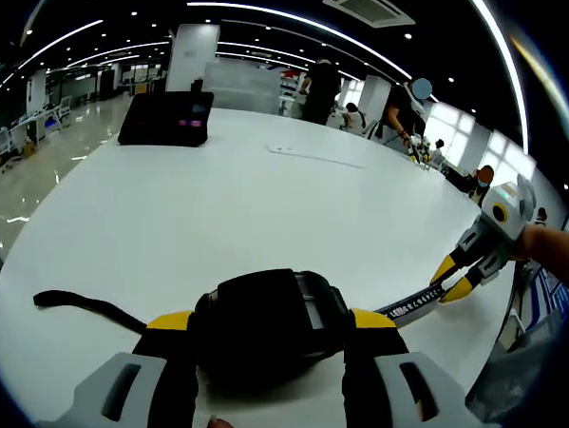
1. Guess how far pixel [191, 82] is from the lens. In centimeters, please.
about 369.5 cm
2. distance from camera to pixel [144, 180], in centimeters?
about 27.4 cm
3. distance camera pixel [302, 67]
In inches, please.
about 213.6 in
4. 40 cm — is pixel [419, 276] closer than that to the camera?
yes
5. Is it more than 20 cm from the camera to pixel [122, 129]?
yes
